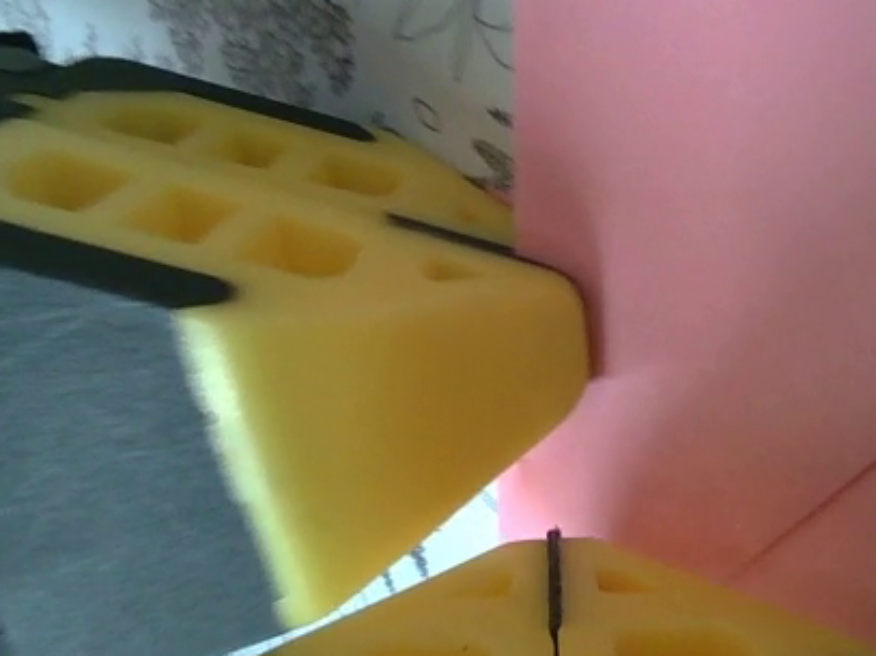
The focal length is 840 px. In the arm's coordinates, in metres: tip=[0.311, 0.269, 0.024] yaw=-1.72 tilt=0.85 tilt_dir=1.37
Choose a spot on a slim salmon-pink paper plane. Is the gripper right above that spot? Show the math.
Slim salmon-pink paper plane: at (874, 5)
Where the gripper would land: (625, 529)
Gap right in the image ≈ 0.022 m
Gap up in the image ≈ 0.062 m
Image right, in the arm's axes = (cos(yaw), sin(yaw)) = (cos(-1.72), sin(-1.72)) = (-0.149, -0.989)
Image up, in the arm's axes = (-sin(yaw), cos(yaw)) = (0.989, -0.149)
Move = gap right * image right + gap up * image up = 0.022 * (-0.149, -0.989) + 0.062 * (0.989, -0.149) = (0.058, -0.031) m
Target = tip + move = (0.311, 0.269) + (0.058, -0.031) = (0.369, 0.238) m
Length of the move = sqrt(0.058^2 + (-0.031)^2) = 0.066 m
Lined up (within 0.02 m)? 0.066 >= 0.02, so no
